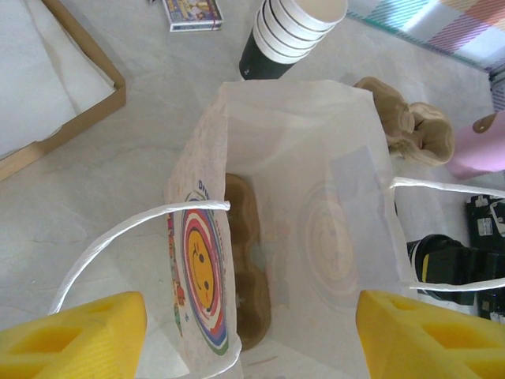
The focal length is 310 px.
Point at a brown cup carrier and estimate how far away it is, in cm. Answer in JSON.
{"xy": [251, 287], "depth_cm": 39.1}
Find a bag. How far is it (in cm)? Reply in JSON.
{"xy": [305, 142], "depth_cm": 29.1}
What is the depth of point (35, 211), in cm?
35.8
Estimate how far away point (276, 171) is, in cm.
35.6
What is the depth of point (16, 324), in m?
0.329
